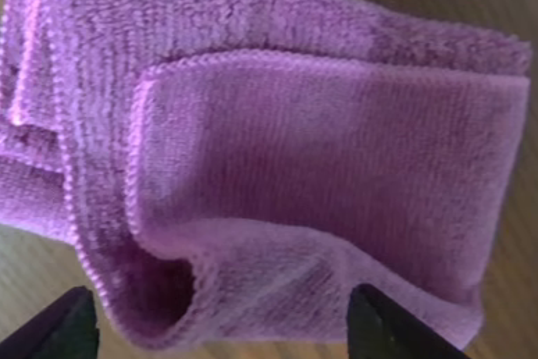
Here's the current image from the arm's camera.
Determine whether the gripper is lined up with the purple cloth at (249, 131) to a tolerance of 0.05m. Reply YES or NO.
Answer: YES
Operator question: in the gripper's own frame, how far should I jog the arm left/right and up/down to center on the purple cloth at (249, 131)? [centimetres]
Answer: right: 1.0 / up: 2.2
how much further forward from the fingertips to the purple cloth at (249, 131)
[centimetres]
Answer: 5.2
